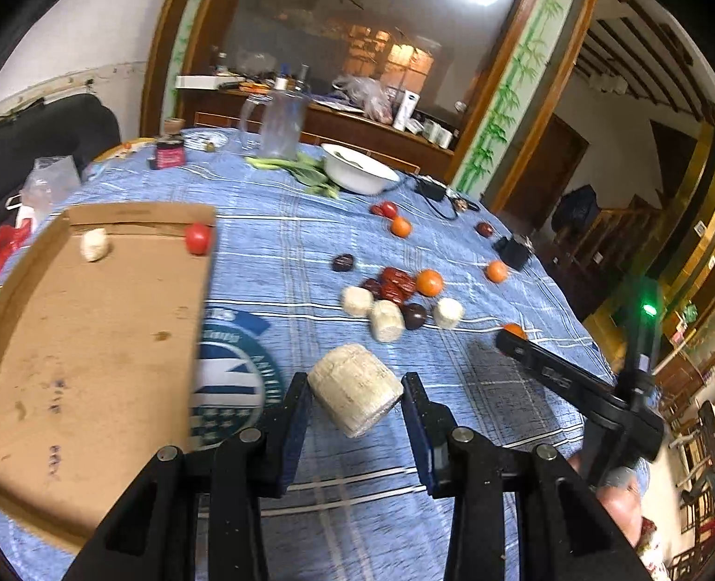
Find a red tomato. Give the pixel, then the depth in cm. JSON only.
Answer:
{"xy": [197, 238], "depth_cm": 23.9}

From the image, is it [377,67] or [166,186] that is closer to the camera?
[166,186]

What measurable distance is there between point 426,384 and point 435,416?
0.156 metres

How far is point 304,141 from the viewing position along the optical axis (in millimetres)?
946

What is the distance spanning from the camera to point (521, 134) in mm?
931

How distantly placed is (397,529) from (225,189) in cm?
40.7

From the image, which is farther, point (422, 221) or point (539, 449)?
point (422, 221)

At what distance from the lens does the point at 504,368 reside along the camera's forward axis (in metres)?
0.276

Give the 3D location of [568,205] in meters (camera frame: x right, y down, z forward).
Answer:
(2.240, -0.935, 2.343)

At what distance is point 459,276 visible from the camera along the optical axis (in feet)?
1.210

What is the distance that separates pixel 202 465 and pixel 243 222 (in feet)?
0.973

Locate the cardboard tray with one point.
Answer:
[92, 344]

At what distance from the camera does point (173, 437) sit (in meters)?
0.128

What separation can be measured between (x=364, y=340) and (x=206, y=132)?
638mm

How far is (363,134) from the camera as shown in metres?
0.926

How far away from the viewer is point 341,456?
0.523 ft

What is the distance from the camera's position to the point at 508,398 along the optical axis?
9.56 inches

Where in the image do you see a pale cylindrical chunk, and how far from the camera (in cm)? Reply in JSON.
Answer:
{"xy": [356, 394], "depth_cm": 9.5}

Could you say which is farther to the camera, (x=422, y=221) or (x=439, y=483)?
(x=422, y=221)

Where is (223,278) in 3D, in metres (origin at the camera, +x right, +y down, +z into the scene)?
(-0.123, -0.012, 0.242)

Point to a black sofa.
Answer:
(47, 132)
